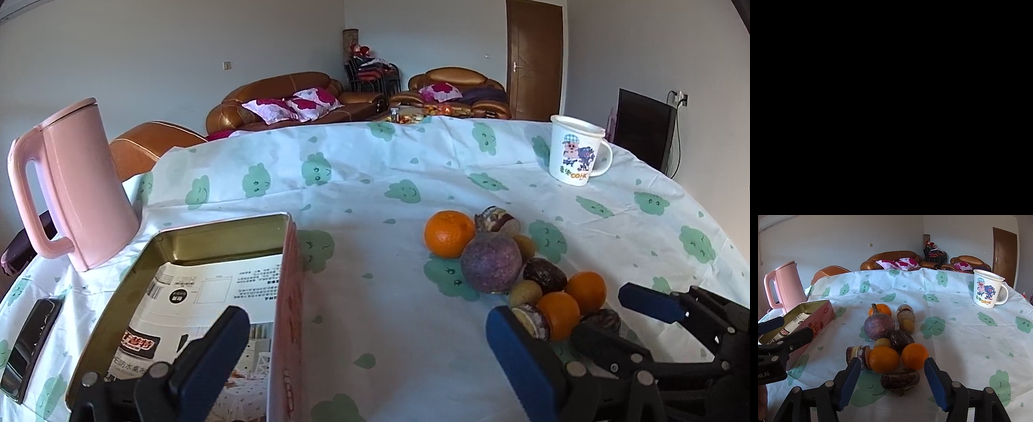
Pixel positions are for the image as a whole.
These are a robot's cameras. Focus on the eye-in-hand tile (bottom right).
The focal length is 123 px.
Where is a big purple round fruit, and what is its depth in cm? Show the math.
Position in the image: (879, 326)
Edge pixels: (874, 340), (884, 313)
Apparent size = √((884 − 874)² + (340 − 313)²) = 29 px
Actual size ≈ 4.6 cm
Distance from the camera = focal length × actual size / apparent size = 123 × 4.6 / 29 = 19.5 cm
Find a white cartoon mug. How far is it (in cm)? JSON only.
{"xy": [987, 290], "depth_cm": 24.3}
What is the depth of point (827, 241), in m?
1.776
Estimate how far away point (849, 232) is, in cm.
198.8
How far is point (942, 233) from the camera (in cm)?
308.2
